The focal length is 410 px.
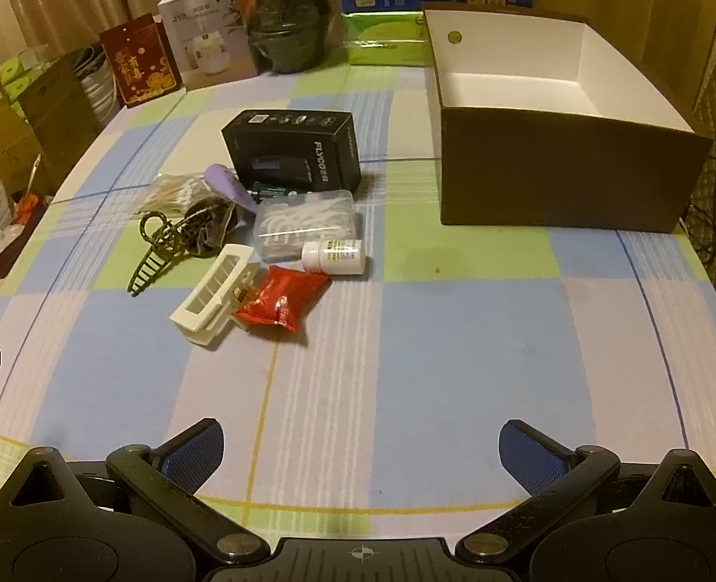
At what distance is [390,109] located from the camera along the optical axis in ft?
1.670

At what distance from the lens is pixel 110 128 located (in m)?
0.602

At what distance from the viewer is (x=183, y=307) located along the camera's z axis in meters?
0.306

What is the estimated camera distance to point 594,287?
1.009ft

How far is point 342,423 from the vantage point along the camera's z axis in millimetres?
263

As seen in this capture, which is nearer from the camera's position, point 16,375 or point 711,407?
point 711,407

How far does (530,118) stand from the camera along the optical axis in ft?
0.895

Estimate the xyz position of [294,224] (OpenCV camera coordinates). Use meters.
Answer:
(-0.054, -0.056, 0.351)

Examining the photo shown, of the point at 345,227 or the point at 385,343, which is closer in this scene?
the point at 385,343

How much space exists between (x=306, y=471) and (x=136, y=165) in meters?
0.475

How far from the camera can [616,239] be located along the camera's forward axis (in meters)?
0.338

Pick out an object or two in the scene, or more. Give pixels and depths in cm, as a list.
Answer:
- counter (476, 359): 28.1 cm
- red foil sachet (281, 297): 30.0 cm
- brown box (566, 179): 31.2 cm

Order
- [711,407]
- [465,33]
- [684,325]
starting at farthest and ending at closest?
1. [465,33]
2. [684,325]
3. [711,407]

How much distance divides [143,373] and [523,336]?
29.3cm

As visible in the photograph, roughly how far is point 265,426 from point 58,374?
217 millimetres

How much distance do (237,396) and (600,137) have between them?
1.105 feet

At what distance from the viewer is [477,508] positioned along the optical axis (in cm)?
21.8

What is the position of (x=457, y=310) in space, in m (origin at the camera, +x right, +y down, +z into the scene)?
(0.074, 0.014, 0.309)
